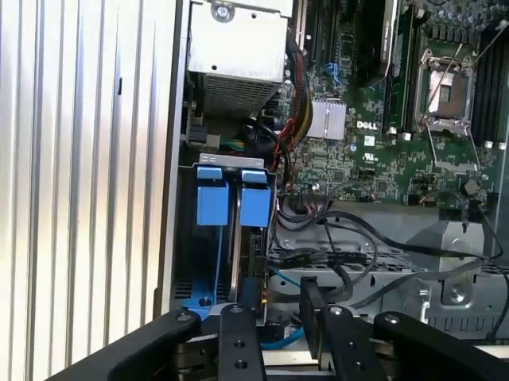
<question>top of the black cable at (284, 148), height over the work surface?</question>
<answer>4.4 inches</answer>
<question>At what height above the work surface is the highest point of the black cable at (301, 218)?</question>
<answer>1.8 inches</answer>
